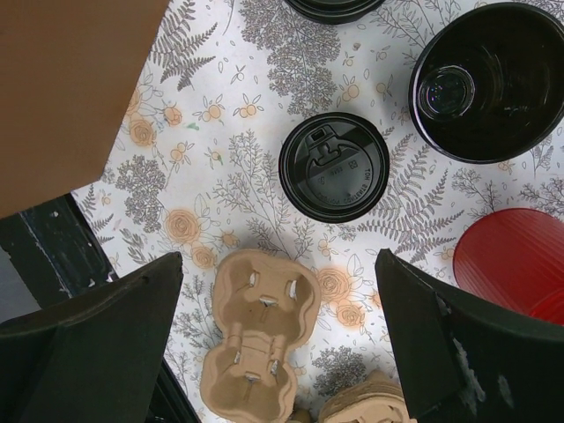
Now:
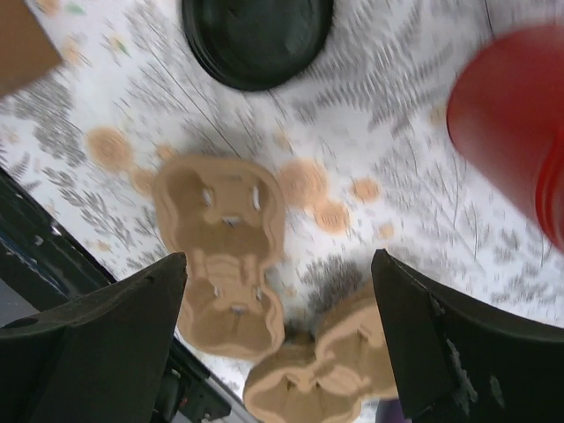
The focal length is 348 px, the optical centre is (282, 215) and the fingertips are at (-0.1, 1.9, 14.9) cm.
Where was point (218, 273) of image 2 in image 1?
[251, 346]
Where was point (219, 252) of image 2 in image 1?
[256, 328]
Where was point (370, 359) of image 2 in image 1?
out of view
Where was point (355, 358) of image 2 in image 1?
out of view
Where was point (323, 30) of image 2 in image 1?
[379, 188]
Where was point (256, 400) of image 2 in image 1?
out of view
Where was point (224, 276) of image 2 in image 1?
[255, 350]
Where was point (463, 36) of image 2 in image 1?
[472, 208]
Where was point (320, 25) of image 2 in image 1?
[376, 185]
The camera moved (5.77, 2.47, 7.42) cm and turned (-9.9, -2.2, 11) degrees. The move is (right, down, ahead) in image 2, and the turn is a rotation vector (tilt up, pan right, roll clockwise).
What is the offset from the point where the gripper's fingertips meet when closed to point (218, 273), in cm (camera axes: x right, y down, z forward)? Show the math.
Same point in image 1: (251, 346)
Lens distortion: small
With the camera's turn undone = (251, 346) rotated by (9.9, 2.2, -11) degrees = (284, 283)
Disparity in x = 284 - 218 = 66 px
Pixels from centre = 284 - 282 = 2 px
Depth = (focal length · move right - pixels from centre · move ahead) / disparity = (348 · 5.77 - 2 · 7.42) / 66 = (2007.96 - 14.84) / 66 = 1993.12 / 66 = 30.2 cm
Right of the camera = (x - centre x) · depth / focal length = (218 - 282) · 30.2 / 348 = -5.6 cm
Down from the camera = (y - centre y) · depth / focal length = (273 - 215) · 30.2 / 348 = 5.0 cm
Offset = (right, down, depth) - fingertips = (-5.6, 5.0, 30.2) - (-0.1, 1.9, 14.9) = (-5.5, 3.1, 15.3) cm
Between the fingers? no
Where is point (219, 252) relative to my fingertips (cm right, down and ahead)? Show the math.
Same point in image 1: (256, 328)
Lens distortion: small
With the camera's turn undone = (256, 328) rotated by (9.9, 2.2, -11) degrees = (286, 266)
Disparity in x = 286 - 219 = 67 px
Pixels from centre = 286 - 282 = 4 px
Depth = (focal length · move right - pixels from centre · move ahead) / disparity = (348 · 5.77 - 4 · 7.42) / 67 = (2007.96 - 29.68) / 67 = 1978.28 / 67 = 29.5 cm
Right of the camera = (x - centre x) · depth / focal length = (219 - 282) · 29.5 / 348 = -5.3 cm
Down from the camera = (y - centre y) · depth / focal length = (252 - 215) · 29.5 / 348 = 3.1 cm
Offset = (right, down, depth) - fingertips = (-5.3, 3.1, 29.5) - (-0.1, 1.9, 14.9) = (-5.2, 1.2, 14.6) cm
Between the fingers? no
